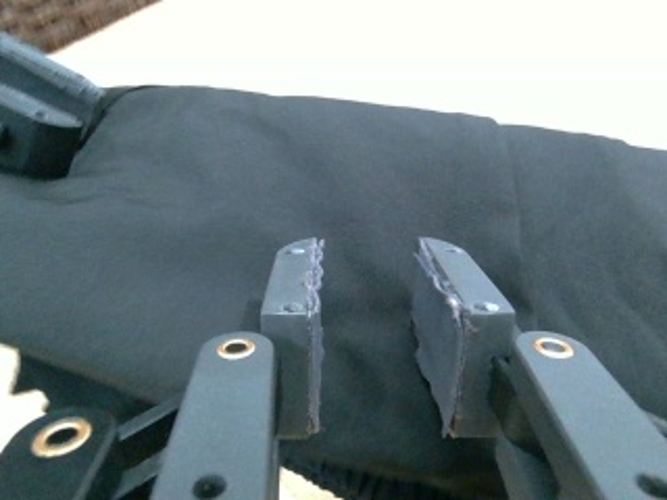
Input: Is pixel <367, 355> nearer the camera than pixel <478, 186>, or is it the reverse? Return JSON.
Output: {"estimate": "pixel <367, 355>"}
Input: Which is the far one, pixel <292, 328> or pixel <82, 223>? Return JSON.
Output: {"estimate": "pixel <82, 223>"}
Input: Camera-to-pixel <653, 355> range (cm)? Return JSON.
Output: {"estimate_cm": 10.0}
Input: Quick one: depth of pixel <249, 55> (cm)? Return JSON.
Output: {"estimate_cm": 27.7}
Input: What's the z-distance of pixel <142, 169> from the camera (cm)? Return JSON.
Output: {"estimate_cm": 13.5}
